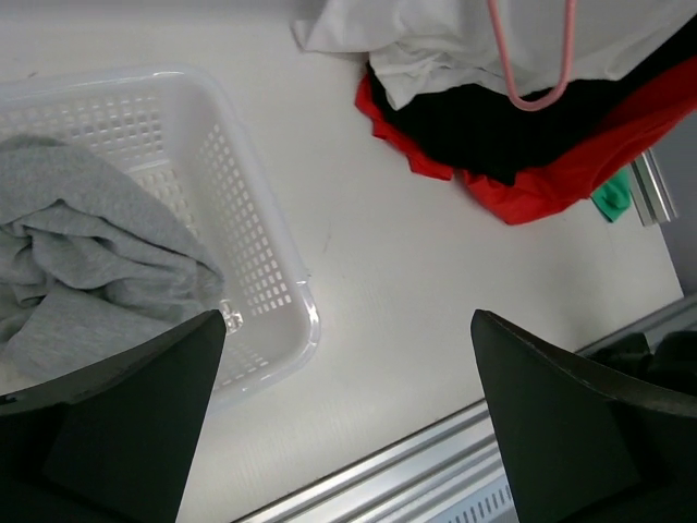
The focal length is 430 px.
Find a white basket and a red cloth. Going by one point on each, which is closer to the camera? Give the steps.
White basket: at (163, 124), depth ≈ 37.8 cm
Red cloth: at (542, 191), depth ≈ 57.6 cm
Compare the depths: 37.8 < 57.6
Closer to the camera: white basket
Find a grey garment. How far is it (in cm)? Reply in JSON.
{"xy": [102, 271], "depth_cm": 32.1}
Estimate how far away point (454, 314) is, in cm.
52.7
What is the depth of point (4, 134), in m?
0.307
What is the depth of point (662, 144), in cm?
69.1
